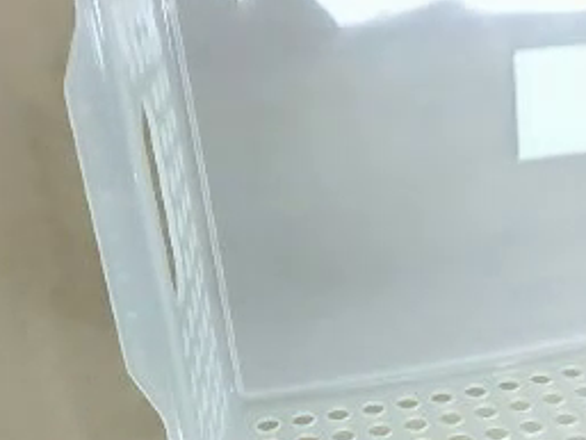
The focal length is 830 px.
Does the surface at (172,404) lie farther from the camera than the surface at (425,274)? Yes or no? no
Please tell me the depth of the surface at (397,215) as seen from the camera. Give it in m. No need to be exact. 0.27 meters
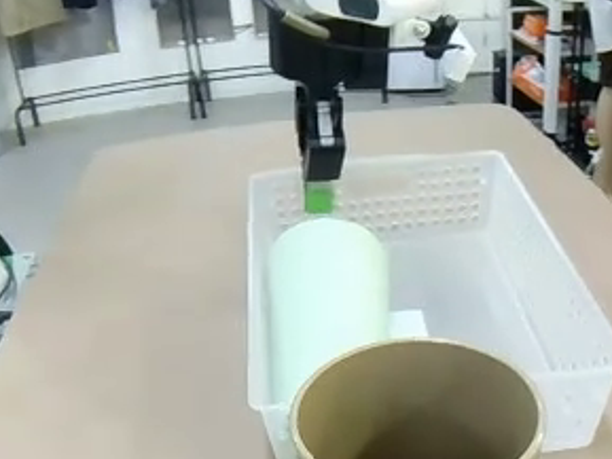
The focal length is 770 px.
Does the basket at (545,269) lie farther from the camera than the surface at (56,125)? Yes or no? no
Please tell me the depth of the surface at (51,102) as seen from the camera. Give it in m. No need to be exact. 4.11 meters
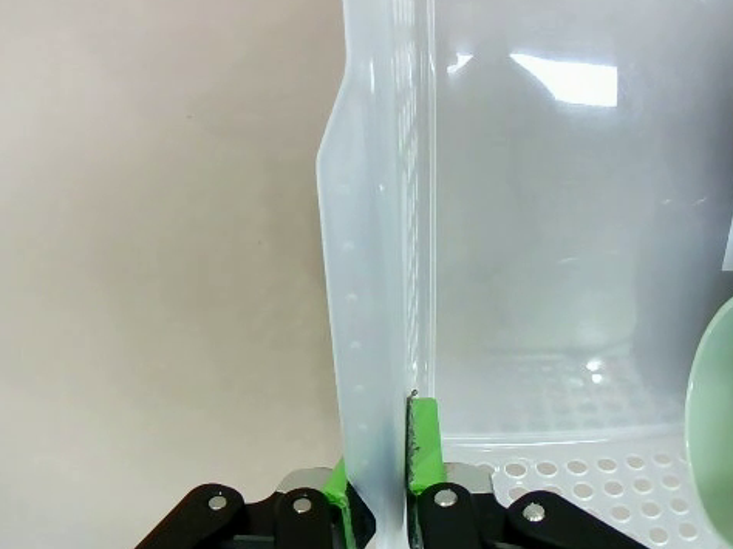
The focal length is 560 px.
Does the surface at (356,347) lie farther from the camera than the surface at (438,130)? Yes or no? no
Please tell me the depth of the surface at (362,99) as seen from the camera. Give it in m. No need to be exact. 0.09 meters
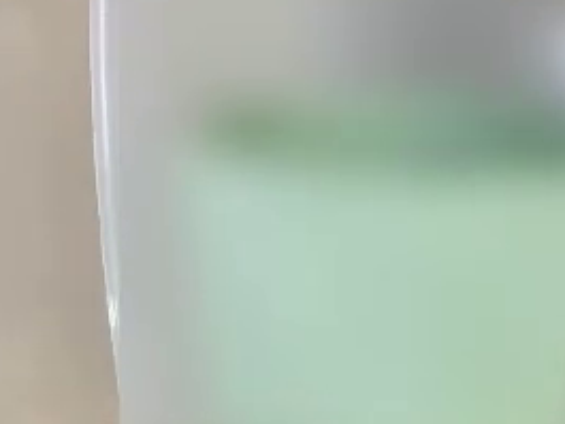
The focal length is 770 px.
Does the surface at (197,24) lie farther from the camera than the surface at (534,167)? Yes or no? yes
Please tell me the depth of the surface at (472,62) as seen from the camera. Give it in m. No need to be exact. 0.19 meters
